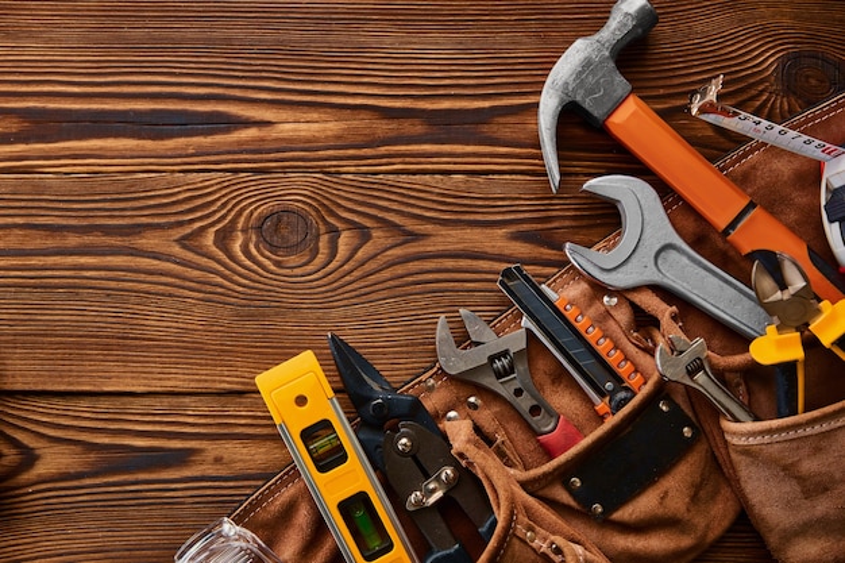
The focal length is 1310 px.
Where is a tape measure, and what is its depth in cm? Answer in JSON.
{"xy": [757, 124], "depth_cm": 89.6}
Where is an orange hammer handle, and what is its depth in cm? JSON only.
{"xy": [713, 192], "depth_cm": 91.5}
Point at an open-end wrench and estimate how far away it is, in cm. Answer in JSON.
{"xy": [664, 259], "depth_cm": 91.6}
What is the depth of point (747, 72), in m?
0.967
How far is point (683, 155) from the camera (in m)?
0.918
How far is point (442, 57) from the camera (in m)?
0.966
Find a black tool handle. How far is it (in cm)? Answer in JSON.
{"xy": [563, 336], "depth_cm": 90.1}
